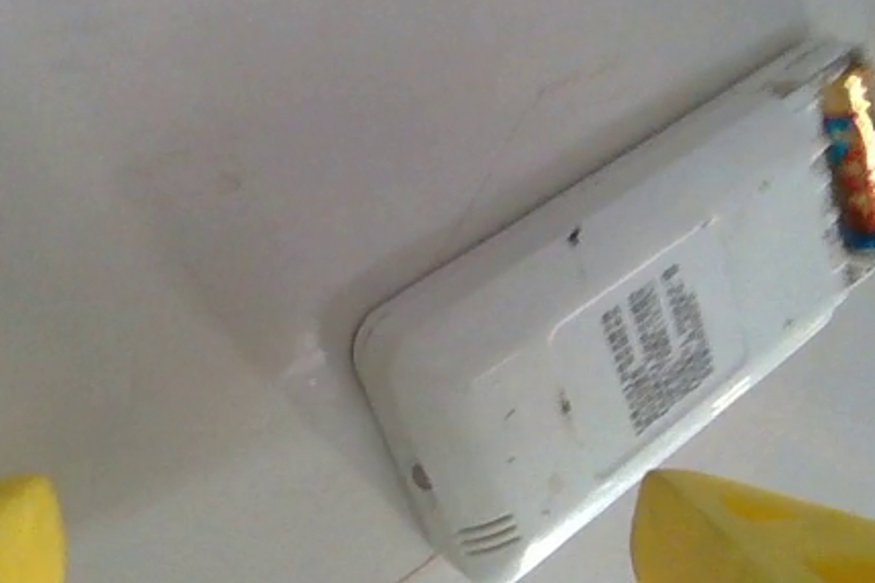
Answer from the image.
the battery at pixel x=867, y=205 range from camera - 17.0 centimetres.
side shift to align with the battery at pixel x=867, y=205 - Right by 11.2 centimetres.
